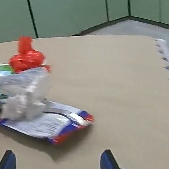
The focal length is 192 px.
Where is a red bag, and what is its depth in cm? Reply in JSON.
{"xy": [27, 56], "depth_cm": 35.4}
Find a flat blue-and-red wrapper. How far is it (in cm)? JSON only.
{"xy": [48, 123], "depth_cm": 23.6}
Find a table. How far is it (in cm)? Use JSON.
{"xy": [120, 91], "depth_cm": 28.8}
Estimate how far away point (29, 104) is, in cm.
24.7
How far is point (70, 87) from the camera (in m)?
0.321
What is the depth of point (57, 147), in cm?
22.9
